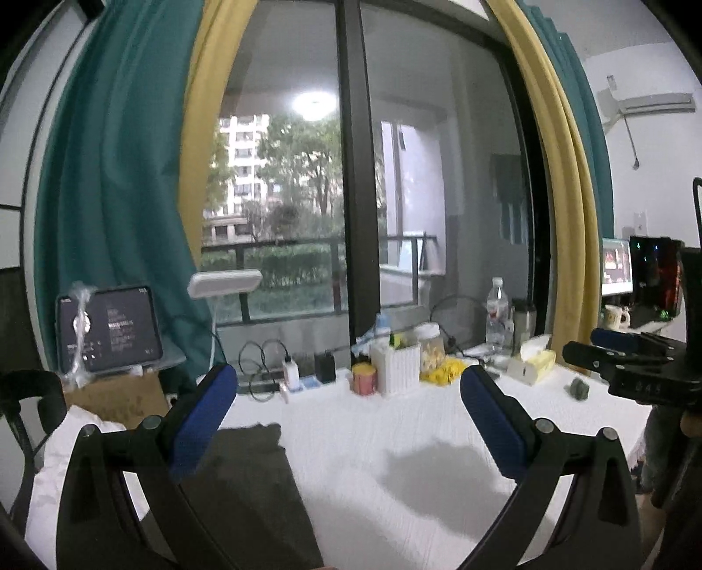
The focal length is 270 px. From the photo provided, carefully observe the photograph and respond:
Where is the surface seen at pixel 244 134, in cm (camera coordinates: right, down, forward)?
(-27.4, -40.9, 58.5)

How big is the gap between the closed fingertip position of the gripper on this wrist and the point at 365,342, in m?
0.518

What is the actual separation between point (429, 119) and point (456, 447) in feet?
2.925

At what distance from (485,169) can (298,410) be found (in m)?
0.972

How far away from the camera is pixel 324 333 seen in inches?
28.69

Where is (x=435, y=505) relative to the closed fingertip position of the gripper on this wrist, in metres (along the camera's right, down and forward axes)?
(0.117, 0.257, 0.135)

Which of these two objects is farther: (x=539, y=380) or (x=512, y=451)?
(x=539, y=380)

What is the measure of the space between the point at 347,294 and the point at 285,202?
0.298 meters

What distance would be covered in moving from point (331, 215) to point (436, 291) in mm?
388

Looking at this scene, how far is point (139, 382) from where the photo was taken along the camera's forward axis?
0.376 meters

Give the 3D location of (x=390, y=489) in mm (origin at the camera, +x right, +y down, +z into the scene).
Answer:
(60, 289, 310)

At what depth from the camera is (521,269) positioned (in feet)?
3.130

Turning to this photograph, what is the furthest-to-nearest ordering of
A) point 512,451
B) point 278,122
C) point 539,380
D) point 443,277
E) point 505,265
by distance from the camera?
1. point 505,265
2. point 443,277
3. point 278,122
4. point 539,380
5. point 512,451

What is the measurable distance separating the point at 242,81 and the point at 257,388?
83.5cm

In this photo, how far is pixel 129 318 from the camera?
0.405m

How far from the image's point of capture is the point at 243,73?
54.6 centimetres

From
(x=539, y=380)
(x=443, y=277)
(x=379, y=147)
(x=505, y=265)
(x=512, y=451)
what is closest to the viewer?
(x=512, y=451)

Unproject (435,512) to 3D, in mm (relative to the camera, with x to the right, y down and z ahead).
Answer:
(114, 294, 253)

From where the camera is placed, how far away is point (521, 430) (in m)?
0.062

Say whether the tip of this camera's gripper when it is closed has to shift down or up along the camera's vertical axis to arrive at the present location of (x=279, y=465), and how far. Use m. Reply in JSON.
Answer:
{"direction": "down", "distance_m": 0.236}

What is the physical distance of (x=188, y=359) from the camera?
20.12 inches

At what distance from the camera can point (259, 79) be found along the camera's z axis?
56.7cm

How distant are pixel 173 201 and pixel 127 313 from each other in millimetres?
244

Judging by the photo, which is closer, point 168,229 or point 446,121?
point 168,229

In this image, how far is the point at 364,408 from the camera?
21.28 inches

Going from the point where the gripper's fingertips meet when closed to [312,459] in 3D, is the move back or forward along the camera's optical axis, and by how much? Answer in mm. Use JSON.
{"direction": "forward", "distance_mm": 254}

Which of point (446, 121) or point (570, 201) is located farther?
point (446, 121)
